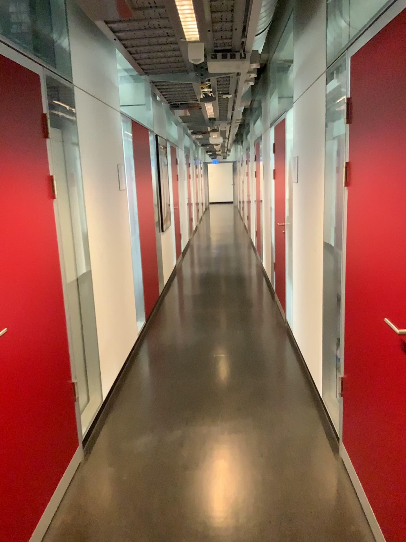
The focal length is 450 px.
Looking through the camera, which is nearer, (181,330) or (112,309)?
(112,309)

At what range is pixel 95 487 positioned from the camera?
2.39m

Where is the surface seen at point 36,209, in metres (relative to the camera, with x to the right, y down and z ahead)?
(-0.77, -0.26, 2.09)

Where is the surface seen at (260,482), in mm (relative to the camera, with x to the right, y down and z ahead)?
(304, 1140, 2373)

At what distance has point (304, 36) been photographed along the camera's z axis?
2922mm

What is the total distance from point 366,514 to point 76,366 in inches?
67.8

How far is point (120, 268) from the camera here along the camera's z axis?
3828 mm

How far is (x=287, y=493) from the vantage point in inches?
90.0

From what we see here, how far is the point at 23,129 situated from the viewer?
1.99 metres

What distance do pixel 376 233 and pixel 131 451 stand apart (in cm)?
187

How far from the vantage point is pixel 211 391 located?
339 centimetres

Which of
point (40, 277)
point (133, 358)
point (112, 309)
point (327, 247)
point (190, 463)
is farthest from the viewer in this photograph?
point (133, 358)

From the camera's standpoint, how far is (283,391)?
335cm

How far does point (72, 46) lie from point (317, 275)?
2161 mm

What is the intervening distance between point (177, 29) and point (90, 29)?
3.88 feet

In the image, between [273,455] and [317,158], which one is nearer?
[273,455]

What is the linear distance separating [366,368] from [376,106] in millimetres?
1101

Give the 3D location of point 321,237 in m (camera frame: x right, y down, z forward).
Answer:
(0.77, -0.18, 2.92)

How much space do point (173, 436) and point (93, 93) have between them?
7.71 ft

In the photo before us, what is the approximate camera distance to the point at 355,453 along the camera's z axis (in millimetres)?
2156

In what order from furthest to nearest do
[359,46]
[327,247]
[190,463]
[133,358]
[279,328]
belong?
[279,328] → [133,358] → [327,247] → [190,463] → [359,46]

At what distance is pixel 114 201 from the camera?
3713 mm

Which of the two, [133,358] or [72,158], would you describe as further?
[133,358]
